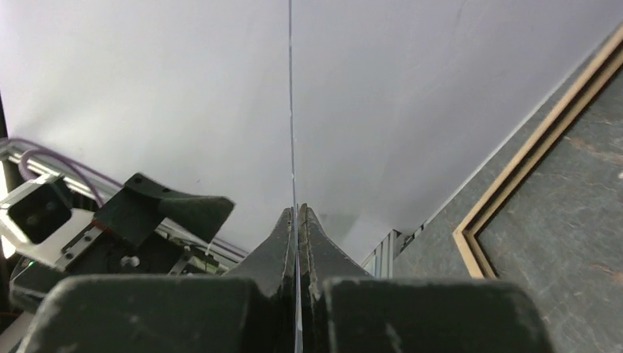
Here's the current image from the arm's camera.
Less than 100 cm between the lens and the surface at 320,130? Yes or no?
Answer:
yes
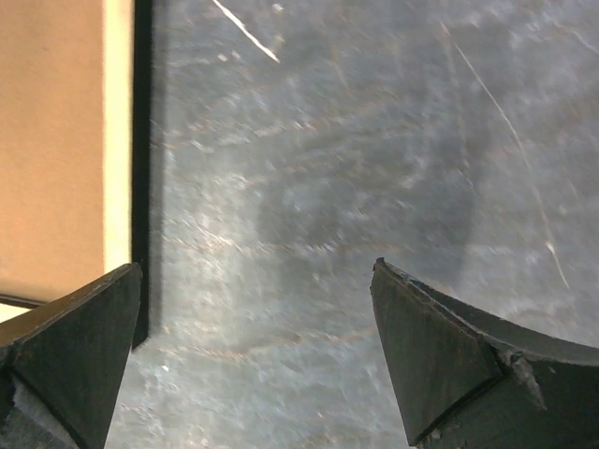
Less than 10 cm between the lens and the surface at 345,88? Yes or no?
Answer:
no
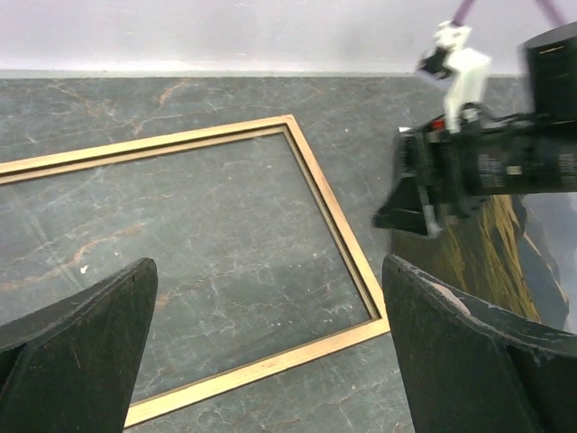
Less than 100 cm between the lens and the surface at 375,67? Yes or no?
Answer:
yes
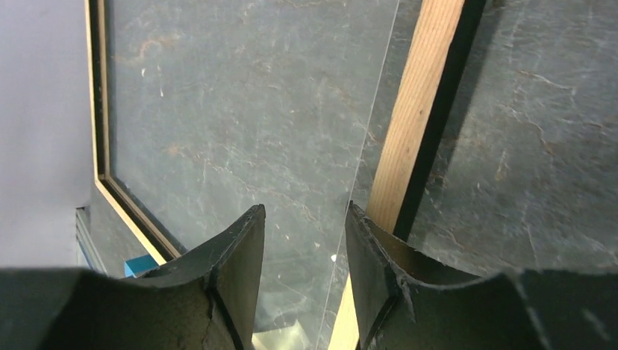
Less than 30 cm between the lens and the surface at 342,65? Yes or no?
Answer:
yes
